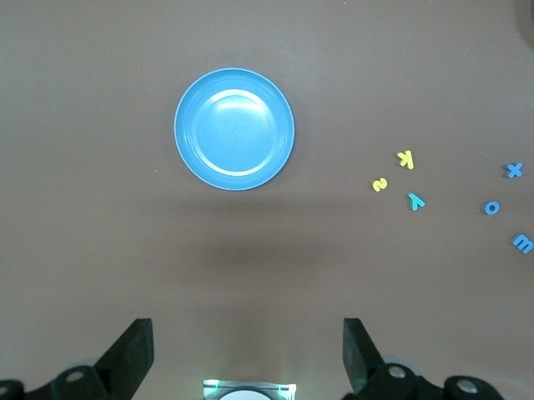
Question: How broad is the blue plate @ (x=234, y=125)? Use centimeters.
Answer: 19.7

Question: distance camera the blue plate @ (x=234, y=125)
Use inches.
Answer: 21.6

